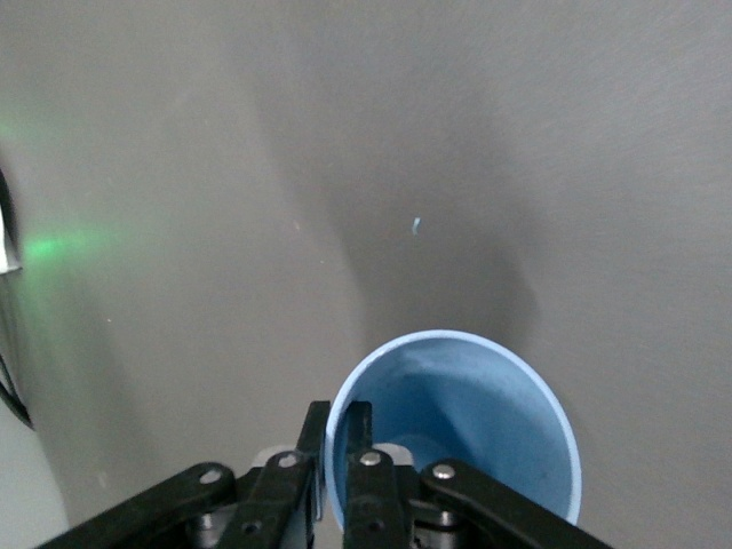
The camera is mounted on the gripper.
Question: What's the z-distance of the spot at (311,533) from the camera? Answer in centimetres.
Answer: 12.1 centimeters

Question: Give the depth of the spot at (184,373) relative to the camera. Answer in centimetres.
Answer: 36.2 centimeters

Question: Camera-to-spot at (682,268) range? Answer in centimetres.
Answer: 15.9 centimeters

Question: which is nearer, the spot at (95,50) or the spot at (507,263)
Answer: The spot at (507,263)

